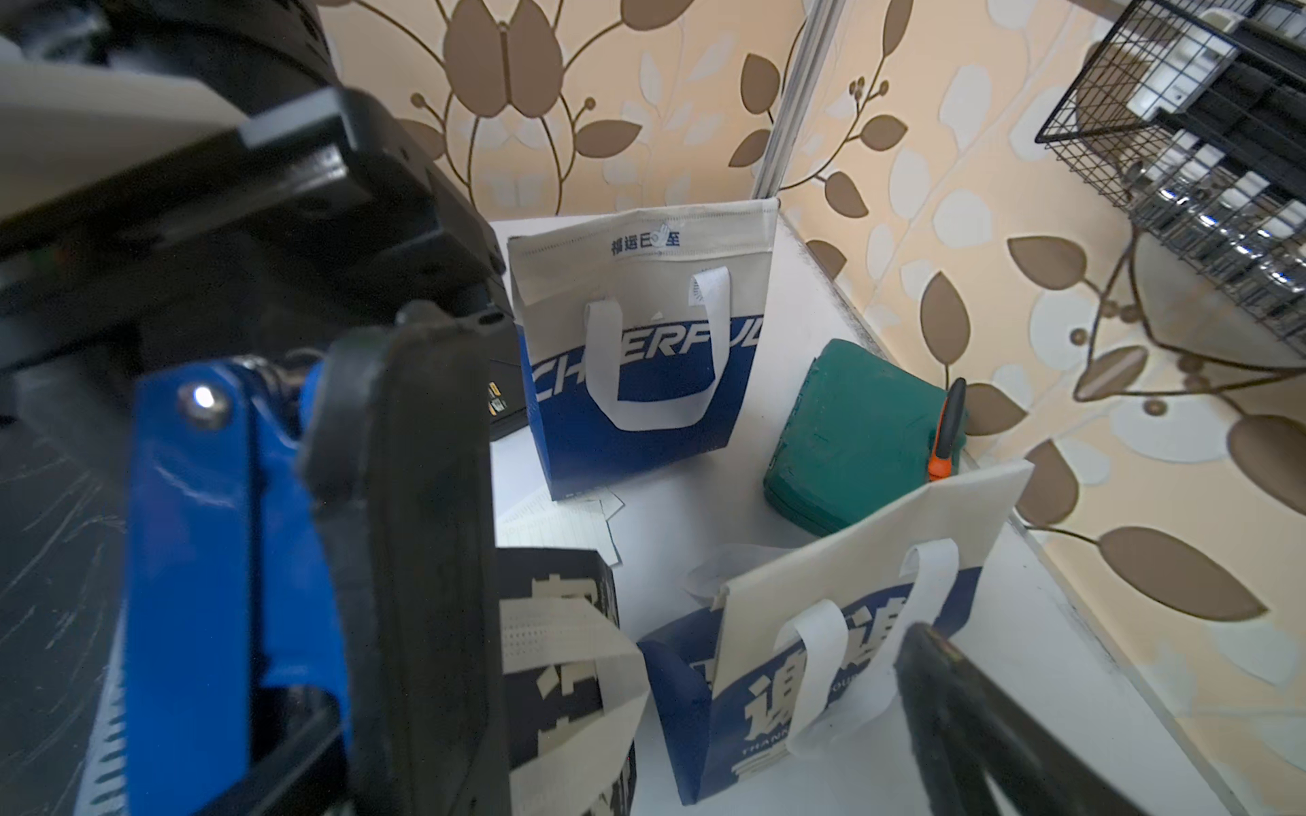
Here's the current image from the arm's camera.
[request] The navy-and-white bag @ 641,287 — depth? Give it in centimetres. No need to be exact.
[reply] Depth: 32 centimetres.
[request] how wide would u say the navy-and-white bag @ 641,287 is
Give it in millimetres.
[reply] 190 millimetres or so.
